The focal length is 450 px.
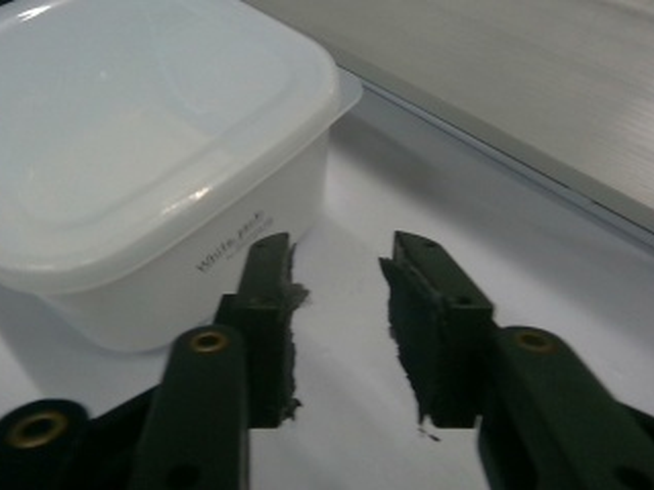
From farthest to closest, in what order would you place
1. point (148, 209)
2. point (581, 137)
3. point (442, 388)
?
1. point (581, 137)
2. point (148, 209)
3. point (442, 388)

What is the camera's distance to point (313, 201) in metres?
0.168

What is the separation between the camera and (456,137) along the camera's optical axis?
21.0 cm

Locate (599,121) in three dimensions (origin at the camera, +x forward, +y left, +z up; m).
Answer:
(0.195, -0.116, 0.053)

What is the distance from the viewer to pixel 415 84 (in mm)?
207

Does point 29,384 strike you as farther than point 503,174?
No

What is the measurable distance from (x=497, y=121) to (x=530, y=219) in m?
0.044

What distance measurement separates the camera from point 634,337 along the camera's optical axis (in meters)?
0.160

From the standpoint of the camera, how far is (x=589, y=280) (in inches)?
6.75

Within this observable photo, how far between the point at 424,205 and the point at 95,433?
0.510 feet

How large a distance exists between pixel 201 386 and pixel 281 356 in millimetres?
19

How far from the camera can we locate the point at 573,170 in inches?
7.09

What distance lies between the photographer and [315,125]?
0.126m

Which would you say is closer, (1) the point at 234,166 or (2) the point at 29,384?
(1) the point at 234,166

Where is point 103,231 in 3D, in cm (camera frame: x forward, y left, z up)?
(10.0, 5.2, 0.3)

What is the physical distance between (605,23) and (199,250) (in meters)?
0.243

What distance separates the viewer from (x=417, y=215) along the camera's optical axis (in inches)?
7.34

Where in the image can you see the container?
(107, 131)
